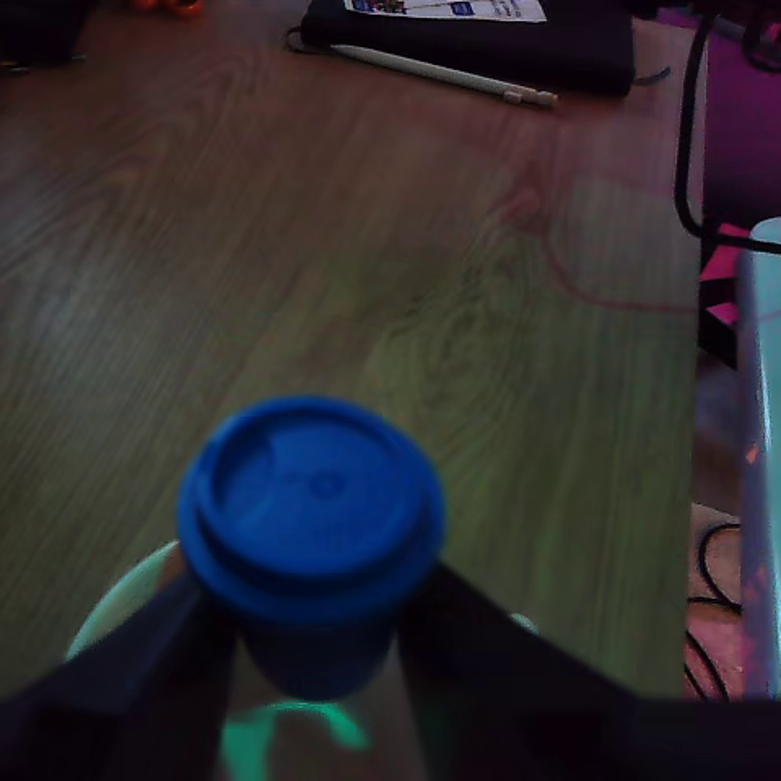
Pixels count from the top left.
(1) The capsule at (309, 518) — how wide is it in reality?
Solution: I'd say 3.3 cm.
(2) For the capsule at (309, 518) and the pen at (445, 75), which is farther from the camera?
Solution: That would be the pen.
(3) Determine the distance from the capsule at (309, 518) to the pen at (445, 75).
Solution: They're about 43.6 cm apart.
